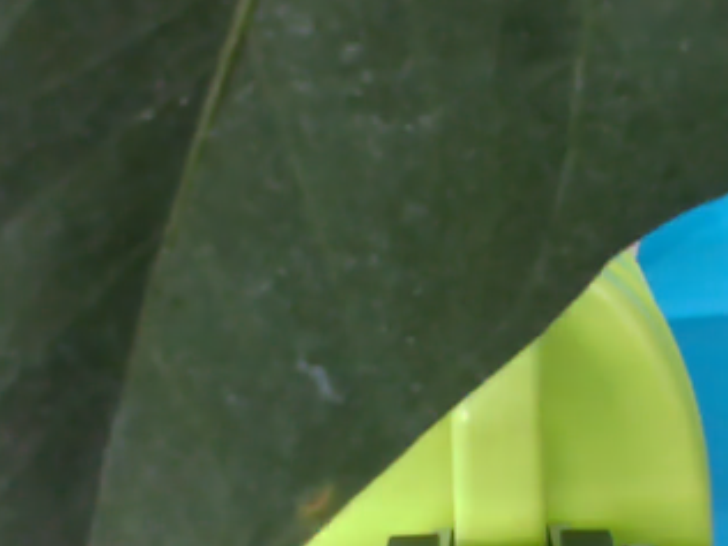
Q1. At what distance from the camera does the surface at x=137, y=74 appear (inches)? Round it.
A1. 4

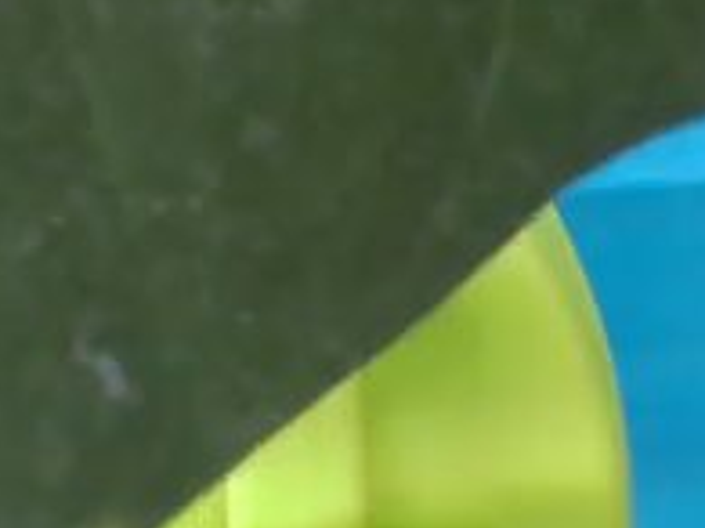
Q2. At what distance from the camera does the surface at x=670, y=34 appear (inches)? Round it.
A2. 4

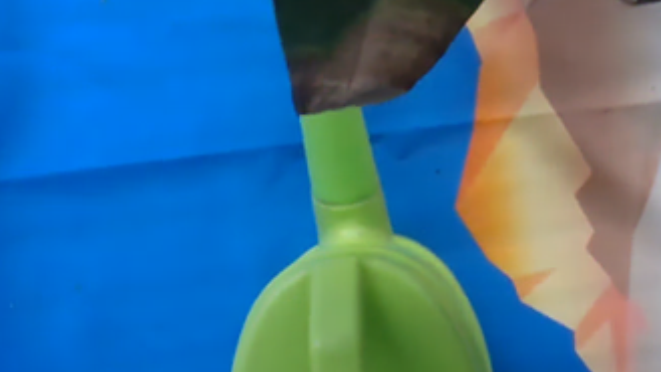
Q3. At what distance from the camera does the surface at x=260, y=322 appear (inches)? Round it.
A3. 15

